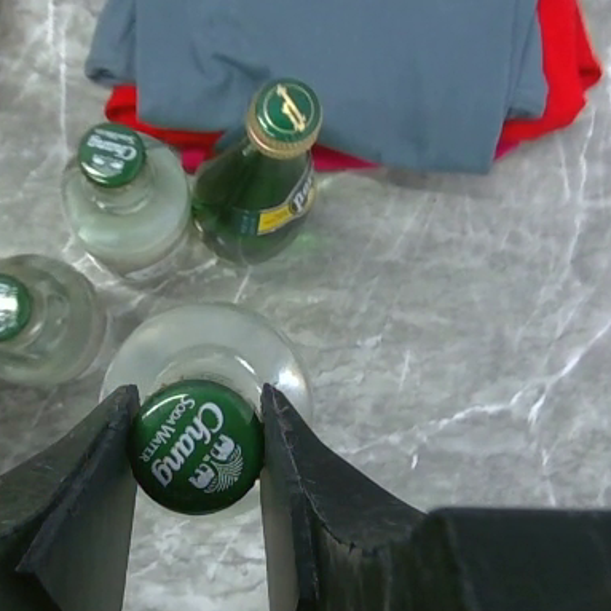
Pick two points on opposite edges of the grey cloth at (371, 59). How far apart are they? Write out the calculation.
Real size ≈ 28.5 cm
Endpoints: (88, 59), (541, 59)
Size in pixels = 541 - 88 = 453 px
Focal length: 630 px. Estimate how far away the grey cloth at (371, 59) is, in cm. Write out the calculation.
Depth = focal length * real size / size in pixels = 630 * 28.5 / 453 = 39.6 cm
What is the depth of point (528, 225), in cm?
43.3
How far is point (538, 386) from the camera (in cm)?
42.6
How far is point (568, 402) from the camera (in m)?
0.426
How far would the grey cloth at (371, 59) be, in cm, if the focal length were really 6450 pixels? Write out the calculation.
Depth = focal length * real size / size in pixels = 6450 * 28.5 / 453 = 405.8 cm
